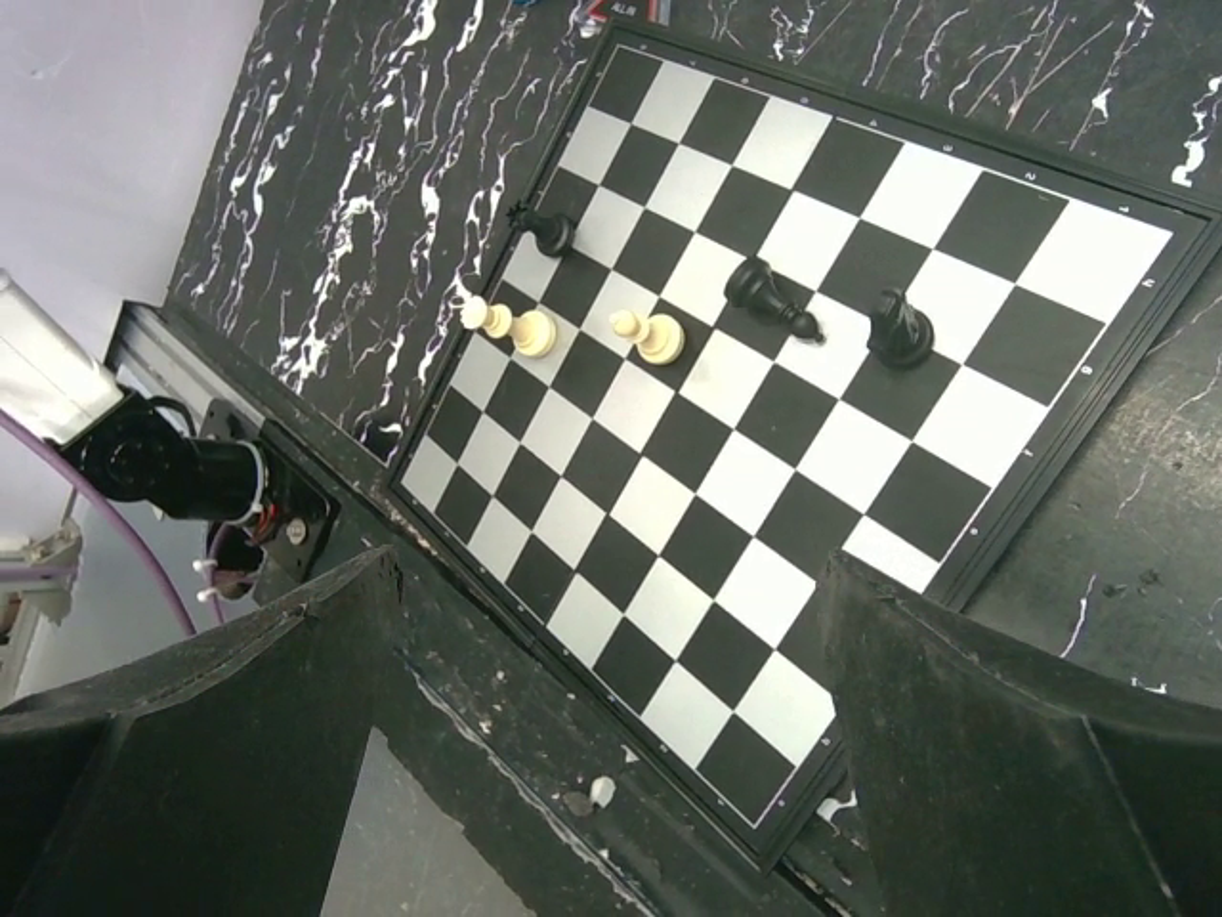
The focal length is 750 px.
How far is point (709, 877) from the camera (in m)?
0.357
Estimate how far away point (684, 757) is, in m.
0.350
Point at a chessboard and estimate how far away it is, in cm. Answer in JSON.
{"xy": [655, 514], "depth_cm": 36.8}
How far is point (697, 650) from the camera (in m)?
0.350
